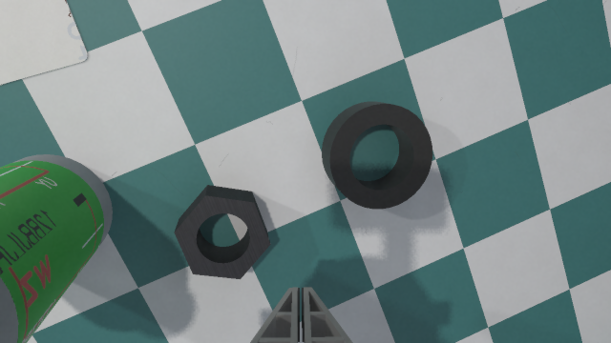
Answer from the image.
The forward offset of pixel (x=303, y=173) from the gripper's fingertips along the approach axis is 0.08 metres.
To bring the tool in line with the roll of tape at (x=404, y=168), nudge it right.
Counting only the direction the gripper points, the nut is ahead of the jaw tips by 0.06 metres.
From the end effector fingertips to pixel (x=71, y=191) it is 0.10 metres.
